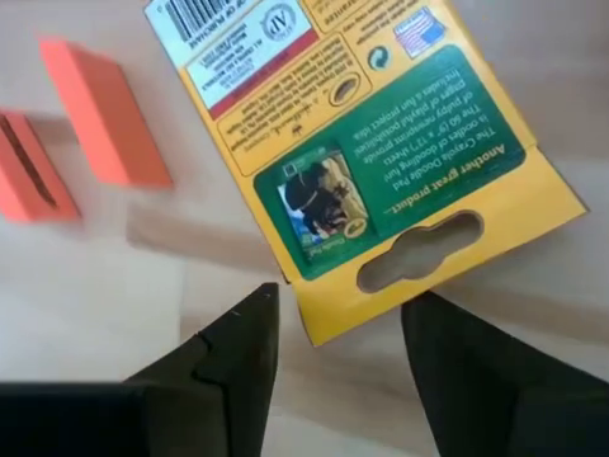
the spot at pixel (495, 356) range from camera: 2.6in.
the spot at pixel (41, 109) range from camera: 6.3in.
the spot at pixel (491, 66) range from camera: 4.0in.
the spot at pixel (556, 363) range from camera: 2.5in.
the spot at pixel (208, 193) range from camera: 5.3in.
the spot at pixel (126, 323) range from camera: 6.0in.
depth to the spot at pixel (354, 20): 4.0in.
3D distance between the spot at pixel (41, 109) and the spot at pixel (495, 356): 6.9in.
